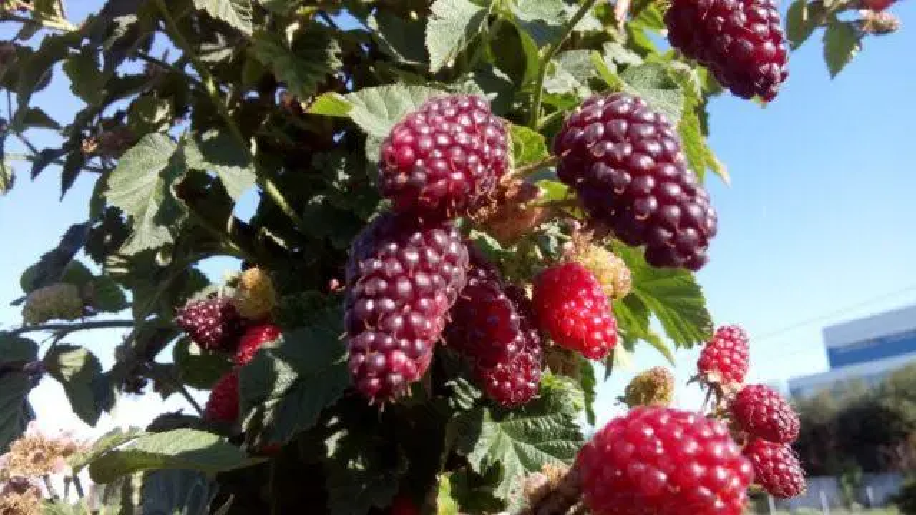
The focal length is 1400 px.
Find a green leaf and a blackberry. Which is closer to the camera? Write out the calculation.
Green leaf: pixel (169, 455), depth ≈ 36.9 cm
Blackberry: pixel (400, 299), depth ≈ 29.5 cm
Comparison: 29.5 < 36.9
Closer: blackberry
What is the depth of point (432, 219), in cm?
30.1
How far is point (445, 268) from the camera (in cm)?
30.0
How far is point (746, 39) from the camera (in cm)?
35.0
